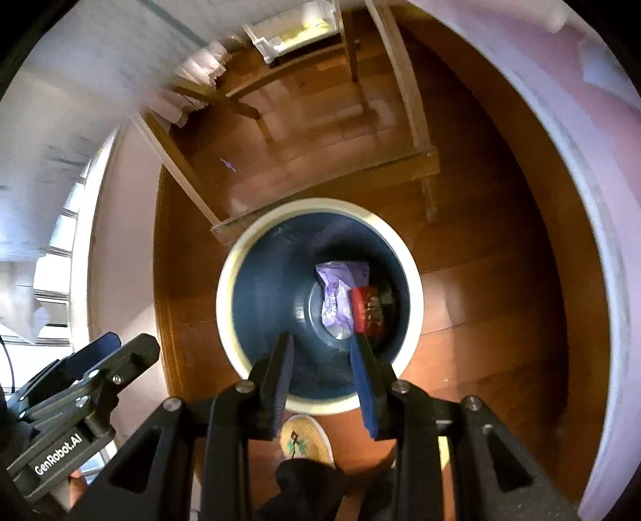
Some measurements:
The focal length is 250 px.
Distance between the surface at (147, 378) and the surface at (112, 226) please
A rough figure will do.
Roughly 0.46 m in a straight line.

Distance between the surface at (238, 319) and the surface at (209, 377) please
A rough figure will do.
Roughly 0.40 m in a straight line.

Distance between the surface at (414, 229) and the surface at (470, 370) please
A rough figure will do.
Roughly 0.30 m in a straight line.

Depth of the surface at (147, 378) from the viewer? A rough figure will do.
Around 0.53 m.

How far is the surface at (414, 229) from where the picture was taken? A rough figure will do.
Estimated at 0.45 m.

What's the depth of the surface at (470, 370) in this frame? A rough figure will do.
Approximately 0.39 m.

Camera-to-surface at (238, 319) range? A rough figure will do.
Somewhere near 0.31 m.

Are the camera and the surface at (209, 377) separated by more than 0.76 m? (Y/N)
N.

